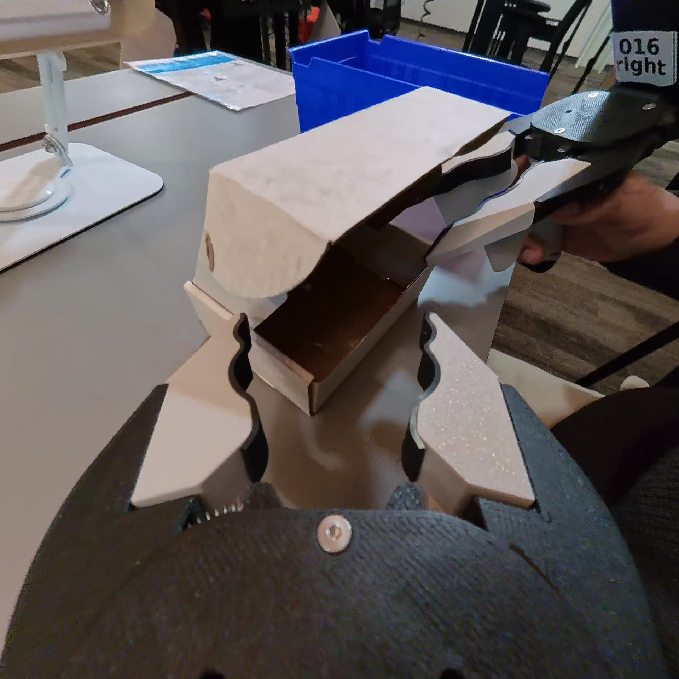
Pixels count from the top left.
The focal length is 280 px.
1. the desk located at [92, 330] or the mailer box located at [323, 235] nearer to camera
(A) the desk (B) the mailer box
B
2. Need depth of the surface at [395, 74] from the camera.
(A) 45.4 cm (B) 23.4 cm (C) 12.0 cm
A
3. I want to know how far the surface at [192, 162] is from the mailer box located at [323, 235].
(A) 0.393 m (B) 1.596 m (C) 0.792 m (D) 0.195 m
A
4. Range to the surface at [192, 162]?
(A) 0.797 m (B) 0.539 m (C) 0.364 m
C
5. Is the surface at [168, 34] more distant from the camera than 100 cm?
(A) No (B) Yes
B
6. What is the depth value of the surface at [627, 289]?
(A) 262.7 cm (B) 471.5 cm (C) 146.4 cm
C
